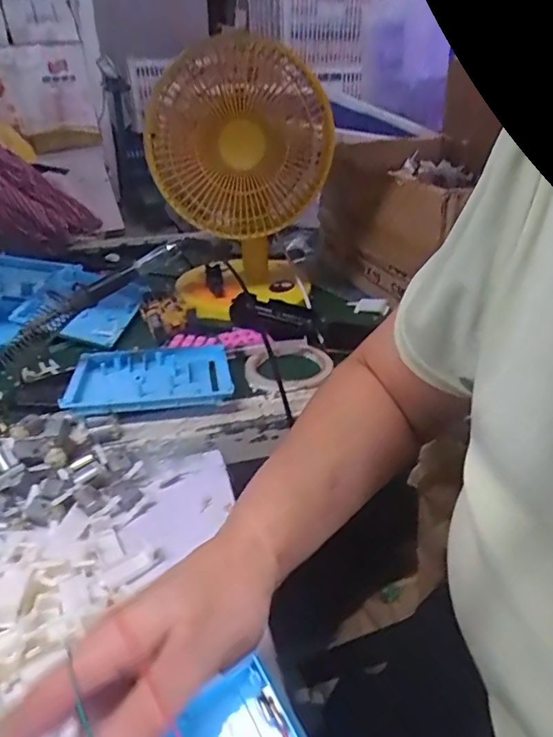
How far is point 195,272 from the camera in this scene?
81.1 cm

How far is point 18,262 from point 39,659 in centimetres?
66.9

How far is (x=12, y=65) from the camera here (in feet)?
4.988

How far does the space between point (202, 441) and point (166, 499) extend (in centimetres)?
7.4

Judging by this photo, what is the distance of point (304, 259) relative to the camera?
0.925 meters

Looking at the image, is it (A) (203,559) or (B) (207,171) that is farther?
(B) (207,171)

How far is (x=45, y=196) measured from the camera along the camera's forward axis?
1.095 m

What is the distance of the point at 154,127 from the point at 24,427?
368 mm

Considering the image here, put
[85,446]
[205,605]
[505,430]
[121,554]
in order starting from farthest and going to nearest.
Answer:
[85,446], [121,554], [505,430], [205,605]

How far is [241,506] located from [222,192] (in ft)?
1.484

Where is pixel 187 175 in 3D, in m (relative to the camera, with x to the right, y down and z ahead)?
(-0.105, -0.226, 0.638)

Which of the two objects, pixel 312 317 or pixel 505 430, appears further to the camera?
pixel 312 317

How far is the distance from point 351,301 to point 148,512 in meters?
0.433

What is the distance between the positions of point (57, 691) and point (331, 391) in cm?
25.4

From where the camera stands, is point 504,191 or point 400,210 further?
point 400,210

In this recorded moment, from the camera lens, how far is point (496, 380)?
271 mm

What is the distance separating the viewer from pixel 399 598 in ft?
2.952

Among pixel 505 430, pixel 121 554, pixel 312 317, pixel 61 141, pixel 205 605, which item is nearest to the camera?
pixel 205 605

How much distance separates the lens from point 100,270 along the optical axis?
85.5 cm

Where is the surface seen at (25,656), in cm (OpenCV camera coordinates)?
(-15.1, 17.4, 32.9)

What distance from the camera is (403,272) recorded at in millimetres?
696

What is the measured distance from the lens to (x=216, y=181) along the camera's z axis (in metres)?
0.651

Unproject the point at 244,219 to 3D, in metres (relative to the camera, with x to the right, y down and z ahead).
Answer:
(-0.039, -0.183, 0.668)
